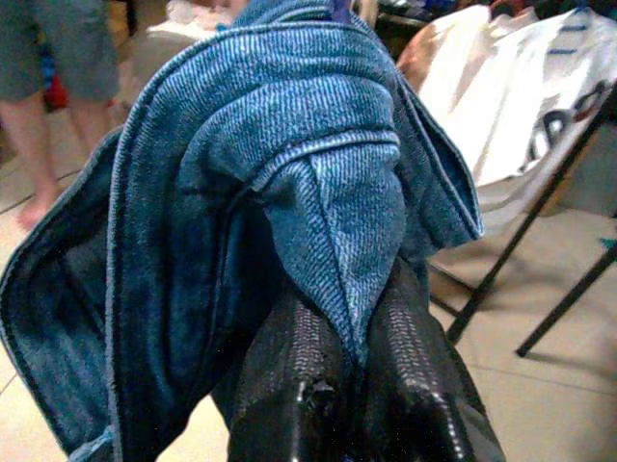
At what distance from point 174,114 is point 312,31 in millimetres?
32

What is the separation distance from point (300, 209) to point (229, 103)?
2.7cm

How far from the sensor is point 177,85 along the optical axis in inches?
3.01

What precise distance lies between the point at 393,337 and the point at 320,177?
0.096 feet

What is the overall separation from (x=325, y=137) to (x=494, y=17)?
3.398 ft

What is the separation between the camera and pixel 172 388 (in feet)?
0.368

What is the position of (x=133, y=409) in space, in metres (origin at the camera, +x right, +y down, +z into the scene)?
(-0.048, 0.051, 0.106)

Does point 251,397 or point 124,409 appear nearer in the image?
point 251,397

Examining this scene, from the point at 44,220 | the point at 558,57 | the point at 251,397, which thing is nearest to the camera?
the point at 251,397

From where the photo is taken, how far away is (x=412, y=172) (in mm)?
111

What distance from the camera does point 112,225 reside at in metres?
0.089

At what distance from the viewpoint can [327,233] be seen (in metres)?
0.066

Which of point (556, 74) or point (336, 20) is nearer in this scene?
point (336, 20)

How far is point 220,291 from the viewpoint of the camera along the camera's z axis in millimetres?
111

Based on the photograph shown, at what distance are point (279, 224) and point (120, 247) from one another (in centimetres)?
4.2

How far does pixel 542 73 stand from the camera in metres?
0.849

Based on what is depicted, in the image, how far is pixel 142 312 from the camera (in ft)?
0.330

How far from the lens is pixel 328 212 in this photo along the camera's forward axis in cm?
6.7

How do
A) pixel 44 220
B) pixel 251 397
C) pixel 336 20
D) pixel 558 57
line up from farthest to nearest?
1. pixel 558 57
2. pixel 44 220
3. pixel 336 20
4. pixel 251 397

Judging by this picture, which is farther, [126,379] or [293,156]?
[126,379]

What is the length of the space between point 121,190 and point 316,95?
0.156 feet

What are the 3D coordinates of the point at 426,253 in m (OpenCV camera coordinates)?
(0.039, 0.009, 0.124)

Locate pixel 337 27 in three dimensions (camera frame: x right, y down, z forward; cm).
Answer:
(0.6, -3.9, 7.6)
